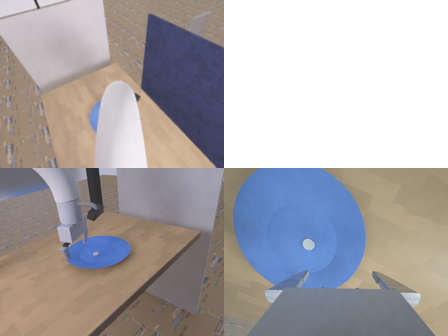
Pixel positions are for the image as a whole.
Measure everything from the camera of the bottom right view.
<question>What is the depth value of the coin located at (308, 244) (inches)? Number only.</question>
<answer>7.2</answer>
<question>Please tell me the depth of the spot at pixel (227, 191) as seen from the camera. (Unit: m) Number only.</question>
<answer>0.164</answer>
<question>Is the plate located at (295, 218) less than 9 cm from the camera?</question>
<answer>no</answer>
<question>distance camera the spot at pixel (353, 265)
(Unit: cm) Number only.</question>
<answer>18.6</answer>
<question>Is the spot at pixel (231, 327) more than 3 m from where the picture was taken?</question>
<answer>no</answer>
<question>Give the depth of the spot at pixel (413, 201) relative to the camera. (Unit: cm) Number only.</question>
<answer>15.3</answer>
